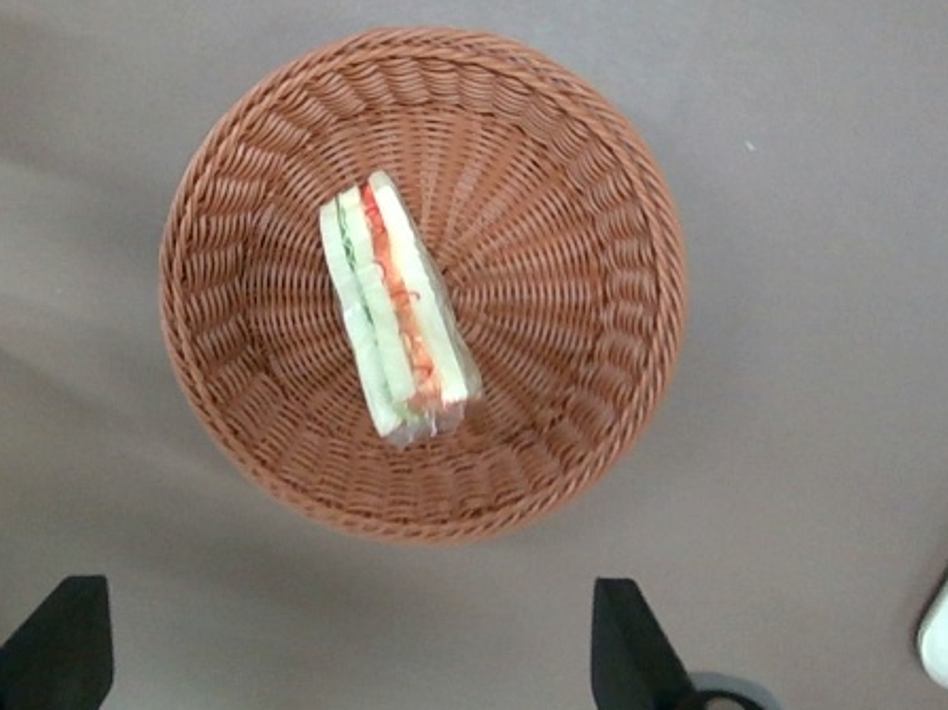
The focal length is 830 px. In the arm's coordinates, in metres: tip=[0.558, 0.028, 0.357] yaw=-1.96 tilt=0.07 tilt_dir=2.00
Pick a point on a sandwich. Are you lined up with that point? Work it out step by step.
Sandwich: at (397, 314)
Going straight down, the gripper lands at: (415, 322)
Gap right in the image ~ -0.009 m
Gap up in the image ~ 0.003 m
Image right, in the arm's axes = (cos(yaw), sin(yaw)) = (cos(-1.96), sin(-1.96)) = (-0.379, -0.925)
Image up, in the arm's axes = (-sin(yaw), cos(yaw)) = (0.925, -0.379)
Move = gap right * image right + gap up * image up = -0.009 * (-0.379, -0.925) + 0.003 * (0.925, -0.379) = (0.006, 0.007) m
Goal = tip + move = (0.558, 0.028) + (0.006, 0.007) = (0.564, 0.035) m
Distance to move = sqrt(0.006**2 + 0.007**2) = 0.009 m
Lined up (within 0.02 m)? 0.009 < 0.02, so yes
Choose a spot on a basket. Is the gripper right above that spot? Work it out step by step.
Basket: at (584, 189)
Going straight down, the gripper lands at: (415, 322)
Gap right in the image ~ 0.095 m
Gap up in the image ~ 0.061 m
Image right, in the arm's axes = (cos(yaw), sin(yaw)) = (cos(-1.96), sin(-1.96)) = (-0.379, -0.925)
Image up, in the arm's axes = (-sin(yaw), cos(yaw)) = (0.925, -0.379)
Move = gap right * image right + gap up * image up = 0.095 * (-0.379, -0.925) + 0.061 * (0.925, -0.379) = (0.020, -0.111) m
Goal = tip + move = (0.558, 0.028) + (0.020, -0.111) = (0.578, -0.083) m
Distance to move = sqrt(0.020**2 + (-0.111)**2) = 0.113 m
Lined up (within 0.02 m)? 0.113 >= 0.02, so no
